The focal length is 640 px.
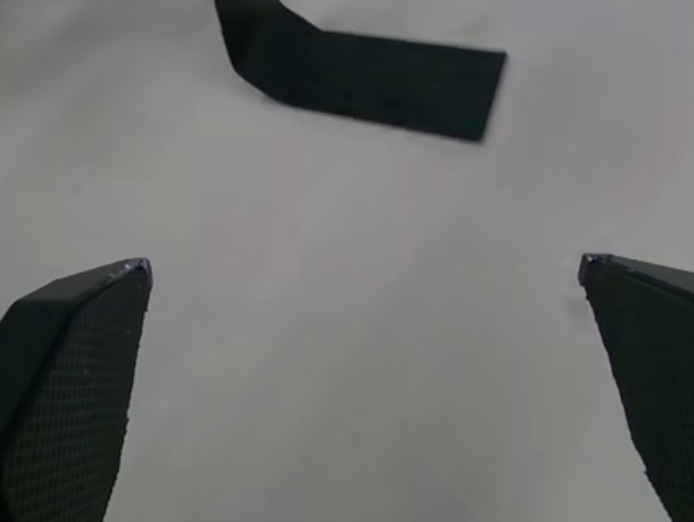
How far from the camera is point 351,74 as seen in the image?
0.967ft

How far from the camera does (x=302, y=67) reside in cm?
30.0

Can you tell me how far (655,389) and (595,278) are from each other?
2.2 centimetres

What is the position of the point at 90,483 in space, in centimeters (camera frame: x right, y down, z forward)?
(-3.1, 2.7, 7.6)

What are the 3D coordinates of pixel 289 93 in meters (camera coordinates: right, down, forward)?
(-0.027, -0.078, 0.293)

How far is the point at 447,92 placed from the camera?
28.4cm

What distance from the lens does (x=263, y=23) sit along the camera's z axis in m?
0.301

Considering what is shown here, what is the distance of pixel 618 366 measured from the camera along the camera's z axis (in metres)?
0.098

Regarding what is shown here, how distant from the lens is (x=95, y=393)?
77mm

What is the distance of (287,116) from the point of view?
0.289 metres

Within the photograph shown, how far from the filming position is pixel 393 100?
28.4cm

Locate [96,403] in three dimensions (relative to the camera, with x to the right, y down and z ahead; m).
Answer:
(-0.031, 0.018, 0.078)

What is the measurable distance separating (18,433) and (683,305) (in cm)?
7.6

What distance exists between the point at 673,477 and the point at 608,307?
0.085 feet

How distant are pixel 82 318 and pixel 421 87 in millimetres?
238

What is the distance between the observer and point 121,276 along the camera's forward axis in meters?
0.089
